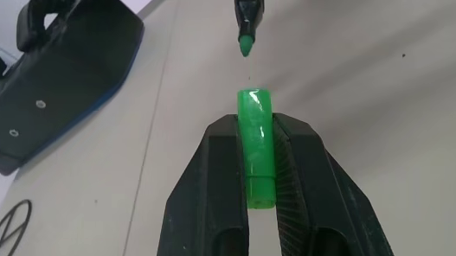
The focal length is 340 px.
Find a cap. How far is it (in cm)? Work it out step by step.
Pixel: (255, 144)
Opposite edges: (253, 89), (260, 209)
Apparent size = √((260 − 253)² + (209 − 89)²) = 120 px
Real size ≈ 3.3 cm
Distance from the camera = focal length × real size / apparent size = 340 × 3.3 / 120 = 9.3 cm
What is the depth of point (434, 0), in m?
0.185
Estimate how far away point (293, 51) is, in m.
0.249
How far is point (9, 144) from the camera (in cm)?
57.4
